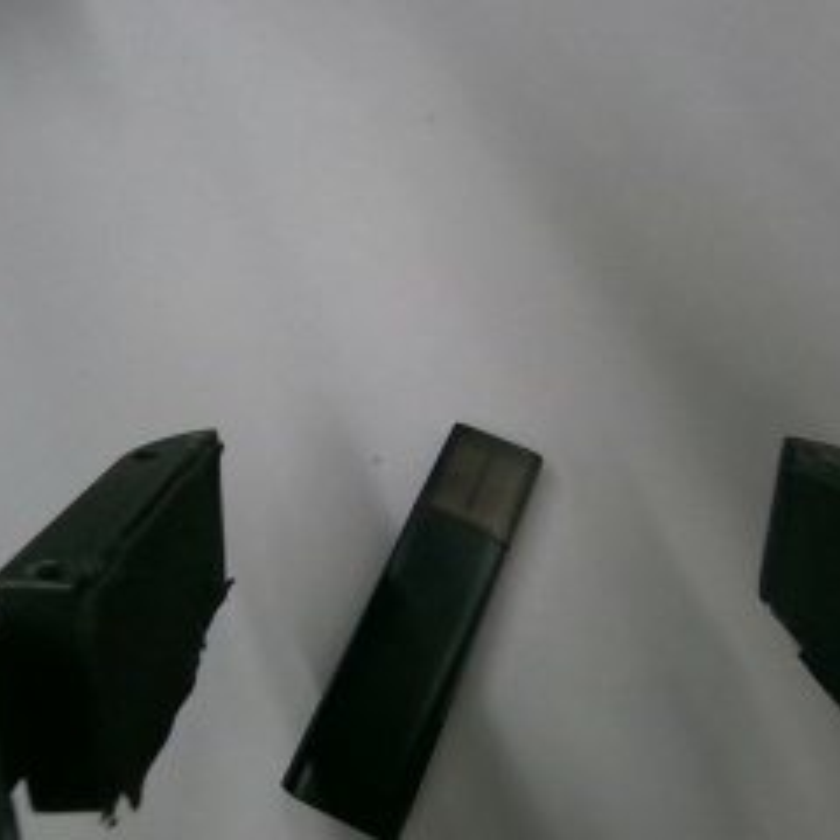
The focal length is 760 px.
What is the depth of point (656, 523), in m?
0.123
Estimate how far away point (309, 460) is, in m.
0.131
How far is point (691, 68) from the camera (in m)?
0.153
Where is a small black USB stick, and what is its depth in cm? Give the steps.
Pixel: (414, 631)
Edges: (370, 605), (468, 651)
Size in the image = √((468 − 370)² + (651 − 605)²) = 108 px
Physical size ≈ 1.6 cm
Depth = focal length × physical size / size in the image = 760 × 1.6 / 108 = 11.3 cm
